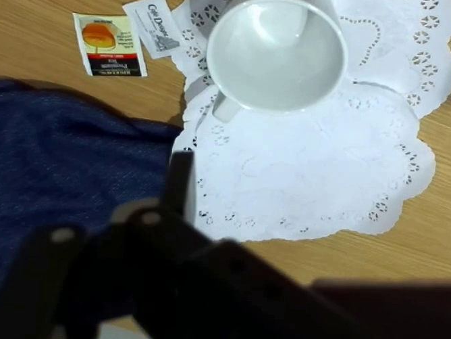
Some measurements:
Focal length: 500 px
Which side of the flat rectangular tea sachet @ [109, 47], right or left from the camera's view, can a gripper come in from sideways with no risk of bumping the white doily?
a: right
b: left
b

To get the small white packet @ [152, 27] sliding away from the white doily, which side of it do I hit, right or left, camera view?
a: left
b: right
b

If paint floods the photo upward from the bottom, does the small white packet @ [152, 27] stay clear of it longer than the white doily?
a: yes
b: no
a

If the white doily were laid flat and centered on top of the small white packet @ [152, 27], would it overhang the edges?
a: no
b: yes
b

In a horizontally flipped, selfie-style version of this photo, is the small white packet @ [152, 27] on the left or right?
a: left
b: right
b

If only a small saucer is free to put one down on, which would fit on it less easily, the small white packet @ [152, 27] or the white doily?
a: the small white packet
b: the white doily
b

